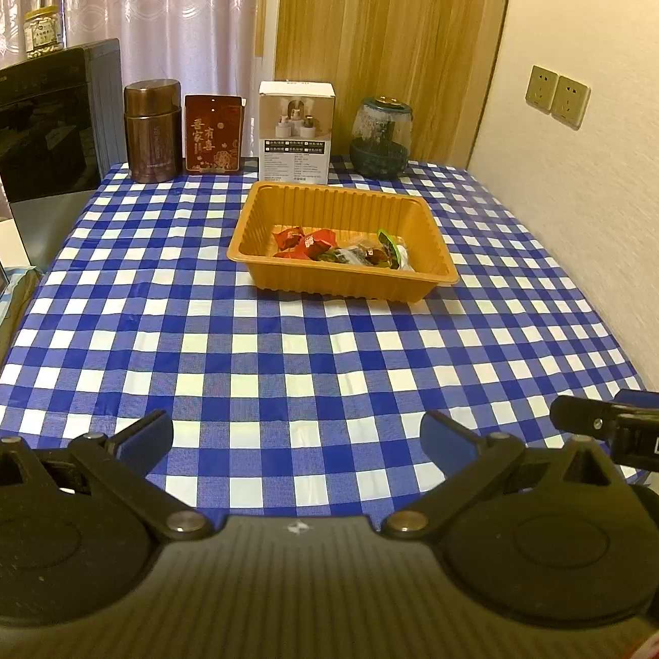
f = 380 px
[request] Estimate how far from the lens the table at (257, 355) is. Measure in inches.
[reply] 15.8
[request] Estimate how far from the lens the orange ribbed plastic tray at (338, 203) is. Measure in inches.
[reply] 22.3
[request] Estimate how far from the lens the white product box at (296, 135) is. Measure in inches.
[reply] 24.6
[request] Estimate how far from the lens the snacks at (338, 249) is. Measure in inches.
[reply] 20.4
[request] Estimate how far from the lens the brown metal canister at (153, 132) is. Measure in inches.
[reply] 23.6
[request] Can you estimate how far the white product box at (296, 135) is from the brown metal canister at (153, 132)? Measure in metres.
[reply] 0.265
